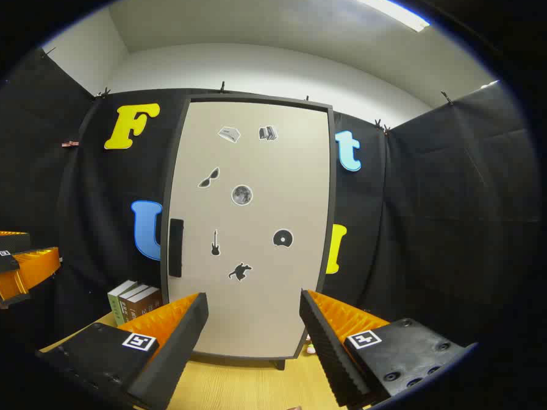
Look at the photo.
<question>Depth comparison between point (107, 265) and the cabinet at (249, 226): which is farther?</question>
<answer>point (107, 265)</answer>
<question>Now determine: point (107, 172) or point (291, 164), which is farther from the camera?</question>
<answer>point (107, 172)</answer>
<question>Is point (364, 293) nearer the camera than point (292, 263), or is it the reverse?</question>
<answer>point (292, 263)</answer>
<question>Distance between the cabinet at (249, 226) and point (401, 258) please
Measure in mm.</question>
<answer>about 1020mm</answer>
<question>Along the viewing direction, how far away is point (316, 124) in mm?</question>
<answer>about 445mm</answer>
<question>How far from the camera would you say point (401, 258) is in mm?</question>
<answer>about 944mm</answer>
